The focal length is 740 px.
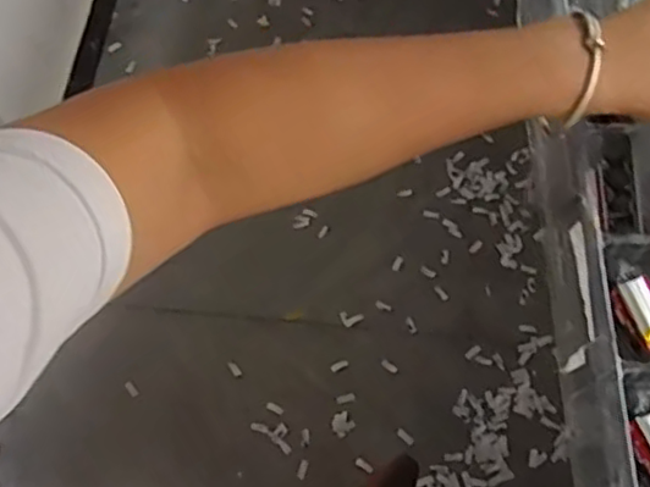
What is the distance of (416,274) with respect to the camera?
1.197 metres

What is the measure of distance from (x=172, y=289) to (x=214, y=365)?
13.4cm

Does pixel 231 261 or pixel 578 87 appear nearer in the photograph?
pixel 578 87

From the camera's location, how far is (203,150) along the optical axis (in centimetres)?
31.4

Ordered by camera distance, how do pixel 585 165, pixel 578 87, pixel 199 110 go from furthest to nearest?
pixel 585 165 > pixel 578 87 > pixel 199 110

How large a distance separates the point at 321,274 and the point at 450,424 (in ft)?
1.011

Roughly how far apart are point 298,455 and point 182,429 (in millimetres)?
178

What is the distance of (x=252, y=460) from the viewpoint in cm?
107.8

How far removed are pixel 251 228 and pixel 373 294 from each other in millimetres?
225

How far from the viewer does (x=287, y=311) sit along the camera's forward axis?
1167 mm

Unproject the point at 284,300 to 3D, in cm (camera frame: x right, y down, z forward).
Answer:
(-6.5, 9.1, 117.1)

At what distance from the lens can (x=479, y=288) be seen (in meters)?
1.185

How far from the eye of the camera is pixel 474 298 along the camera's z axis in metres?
1.178

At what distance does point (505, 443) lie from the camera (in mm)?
1084

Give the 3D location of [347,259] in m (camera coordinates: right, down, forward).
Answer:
(0.037, 0.026, 1.207)

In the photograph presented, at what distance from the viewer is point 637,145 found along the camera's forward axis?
0.422 metres

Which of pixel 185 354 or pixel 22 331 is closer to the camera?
pixel 22 331

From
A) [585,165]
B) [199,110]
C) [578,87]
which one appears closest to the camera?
[199,110]

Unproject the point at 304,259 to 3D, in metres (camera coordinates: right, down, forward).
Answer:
(-0.033, 0.026, 1.202)

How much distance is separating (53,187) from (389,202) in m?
1.022

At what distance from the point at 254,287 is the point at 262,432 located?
227mm

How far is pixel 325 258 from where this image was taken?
1207 mm

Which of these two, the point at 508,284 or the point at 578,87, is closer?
the point at 578,87
